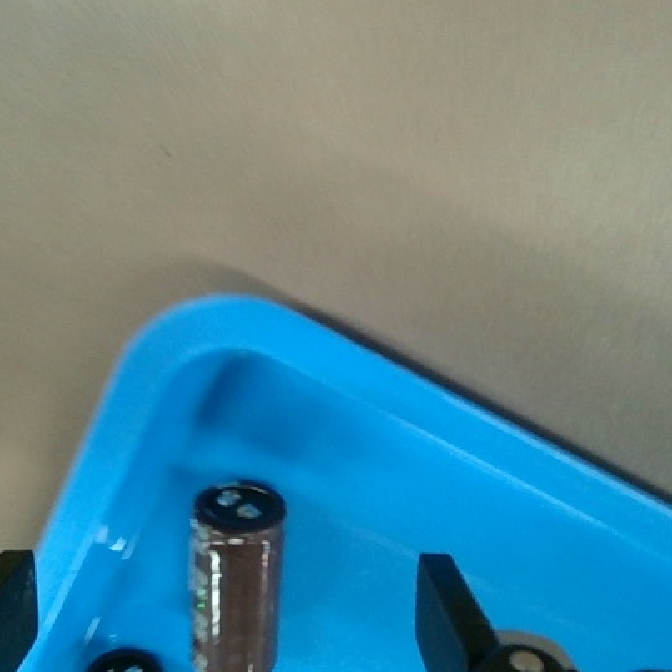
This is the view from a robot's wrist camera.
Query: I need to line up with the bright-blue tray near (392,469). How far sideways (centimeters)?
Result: 5.0 cm to the right, roughly.
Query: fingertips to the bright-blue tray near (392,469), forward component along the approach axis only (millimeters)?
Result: 45 mm.
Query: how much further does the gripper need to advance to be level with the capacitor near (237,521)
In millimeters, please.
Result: 33 mm from the fingertips.
